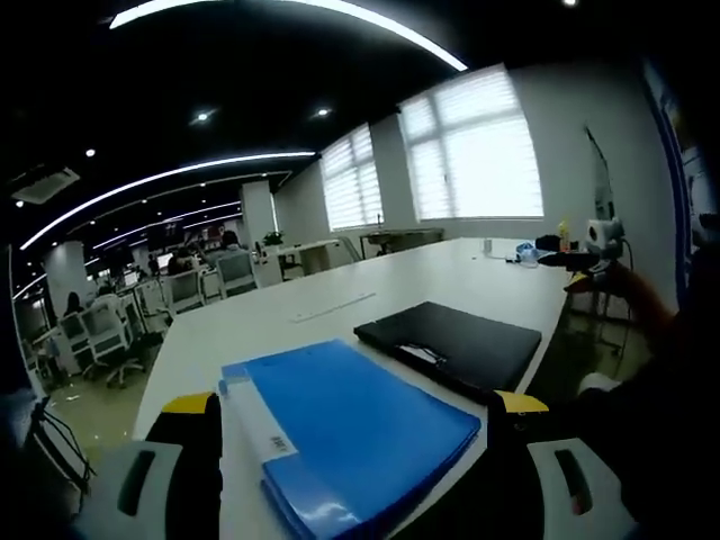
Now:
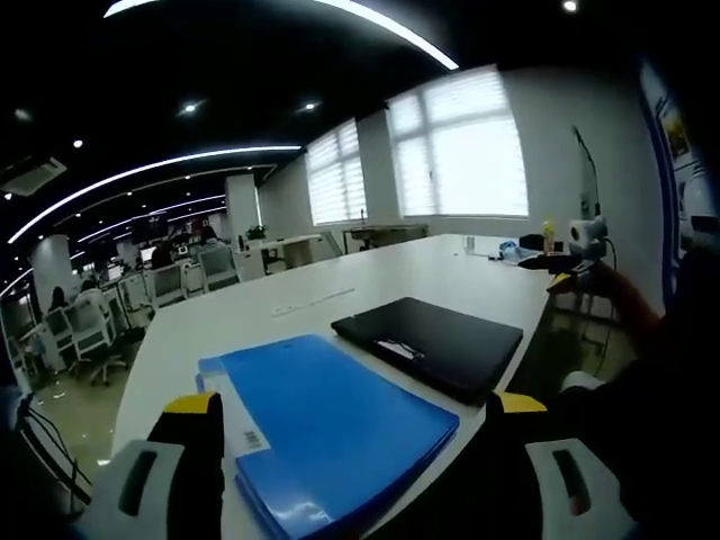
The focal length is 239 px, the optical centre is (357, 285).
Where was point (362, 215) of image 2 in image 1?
[379, 220]
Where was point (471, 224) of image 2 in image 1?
[488, 226]
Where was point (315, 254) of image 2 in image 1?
[333, 260]
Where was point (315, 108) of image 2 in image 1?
[328, 114]
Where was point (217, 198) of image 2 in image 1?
[233, 205]
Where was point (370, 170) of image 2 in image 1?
[385, 174]
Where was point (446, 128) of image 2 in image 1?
[458, 130]
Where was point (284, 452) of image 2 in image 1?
[310, 457]
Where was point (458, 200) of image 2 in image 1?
[473, 203]
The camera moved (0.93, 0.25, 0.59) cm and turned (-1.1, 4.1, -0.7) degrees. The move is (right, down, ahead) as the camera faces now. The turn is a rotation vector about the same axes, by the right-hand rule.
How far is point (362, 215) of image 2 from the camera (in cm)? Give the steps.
Same point in image 1: (379, 220)
Lens distortion: small
Without the rotation = (379, 220) rotated by (1.1, -4.1, 0.7) degrees = (363, 215)
Shift in x = 363 − 362 = 1 px, too small to triangulate
Estimated depth ≈ 379.4 cm
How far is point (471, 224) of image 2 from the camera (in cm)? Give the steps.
Same point in image 1: (488, 226)
Lens distortion: too large to triangulate
Estimated depth ≈ 238.5 cm
